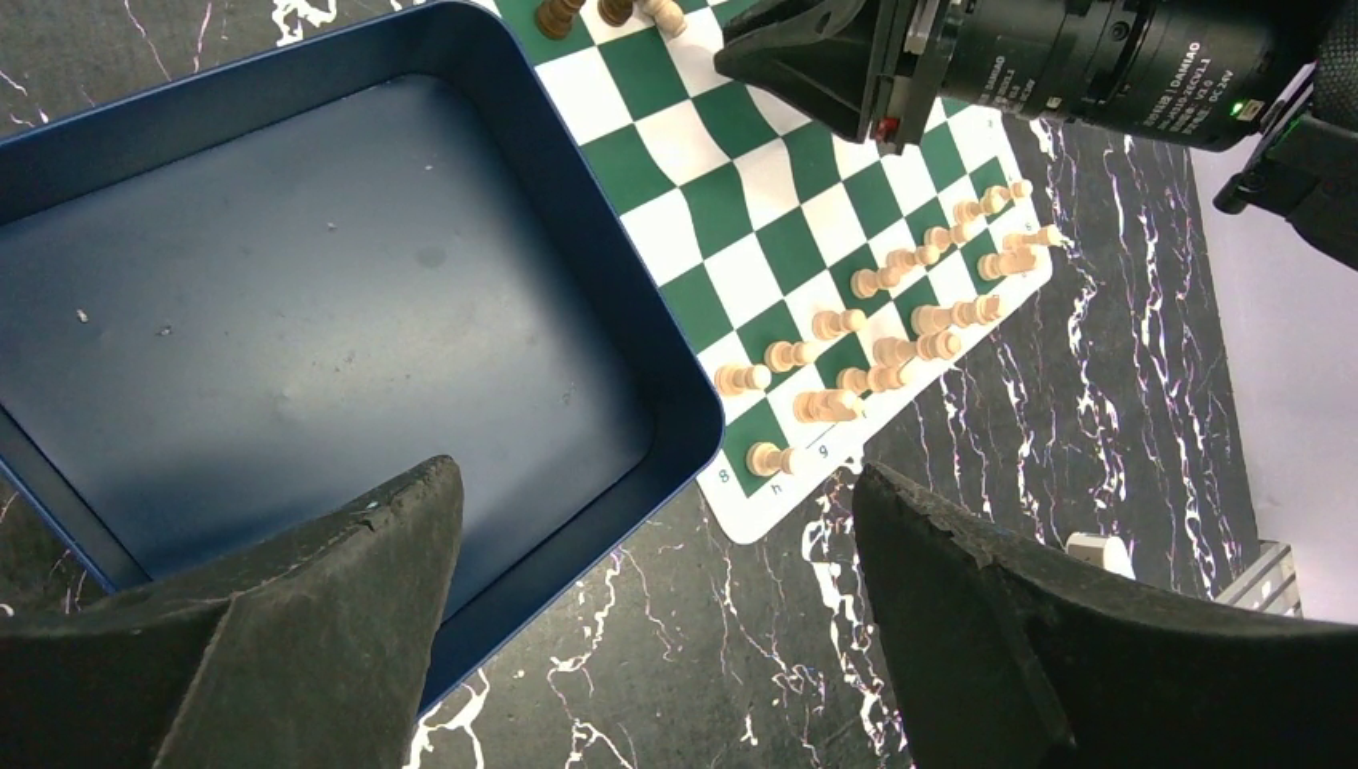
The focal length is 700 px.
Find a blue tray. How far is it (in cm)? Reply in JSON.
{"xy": [327, 289], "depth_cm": 24.8}
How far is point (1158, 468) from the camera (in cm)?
55.8
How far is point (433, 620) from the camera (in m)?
0.129
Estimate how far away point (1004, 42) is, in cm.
24.1
